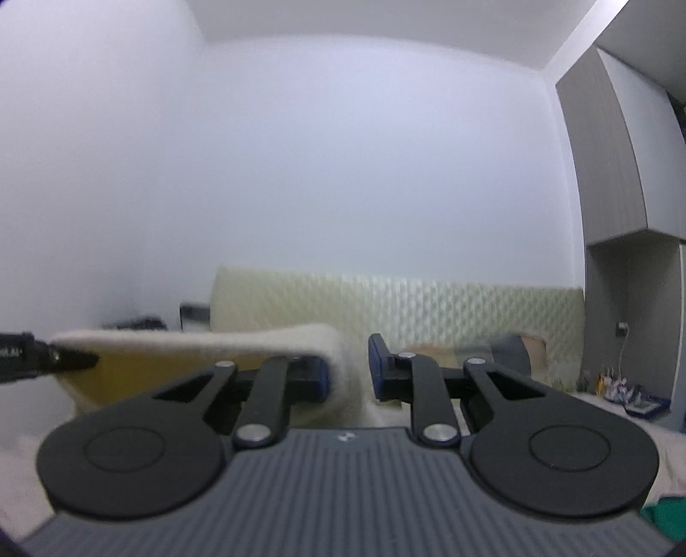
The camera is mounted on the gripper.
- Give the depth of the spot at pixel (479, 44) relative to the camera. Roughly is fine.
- around 1.4 m
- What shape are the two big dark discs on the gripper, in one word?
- Round
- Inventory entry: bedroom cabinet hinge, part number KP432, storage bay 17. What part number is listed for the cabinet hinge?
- The part number listed for the cabinet hinge is KP432.
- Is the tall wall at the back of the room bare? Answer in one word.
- Yes
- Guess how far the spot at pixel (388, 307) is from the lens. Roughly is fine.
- around 1.4 m
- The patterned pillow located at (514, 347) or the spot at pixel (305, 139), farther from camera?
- the spot at pixel (305, 139)
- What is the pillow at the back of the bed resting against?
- The cream quilted headboard
